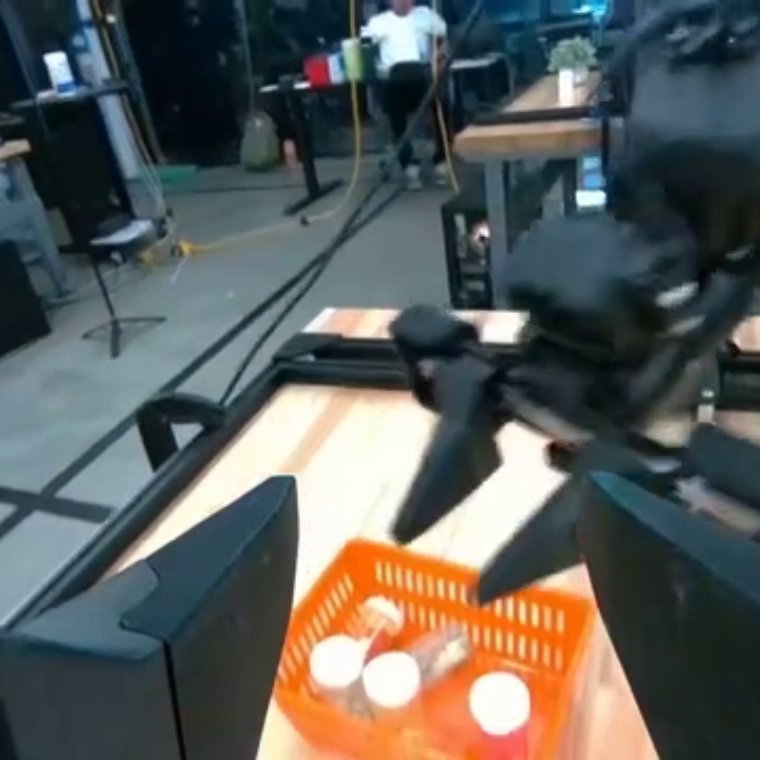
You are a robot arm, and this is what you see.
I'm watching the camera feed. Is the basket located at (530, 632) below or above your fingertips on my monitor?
In the photo, the basket located at (530, 632) is below the fingertips.
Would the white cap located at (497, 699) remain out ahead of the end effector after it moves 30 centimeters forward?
no
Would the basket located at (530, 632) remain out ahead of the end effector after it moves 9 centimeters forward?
yes
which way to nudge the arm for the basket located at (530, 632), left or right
Right, no doubt.
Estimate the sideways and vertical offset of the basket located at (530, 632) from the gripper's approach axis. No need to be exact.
Go 7 centimeters to the right and 20 centimeters down.
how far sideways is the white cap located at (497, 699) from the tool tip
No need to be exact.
Probably 4 centimeters to the right.
